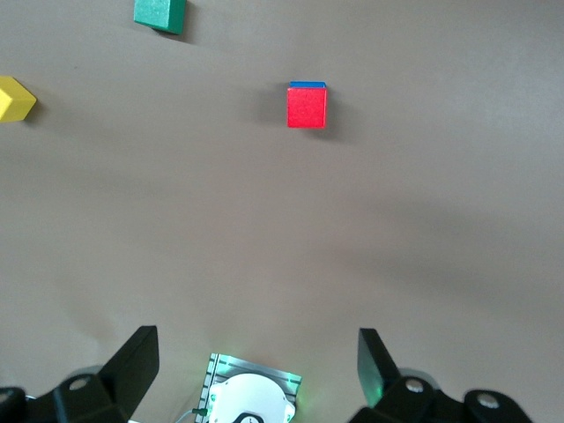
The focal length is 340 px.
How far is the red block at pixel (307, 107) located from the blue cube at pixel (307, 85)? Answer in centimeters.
4.9 cm

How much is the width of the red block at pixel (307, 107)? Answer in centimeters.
4.9 cm

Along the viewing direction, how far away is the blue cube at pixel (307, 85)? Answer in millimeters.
473 mm

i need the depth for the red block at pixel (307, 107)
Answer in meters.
0.444 m

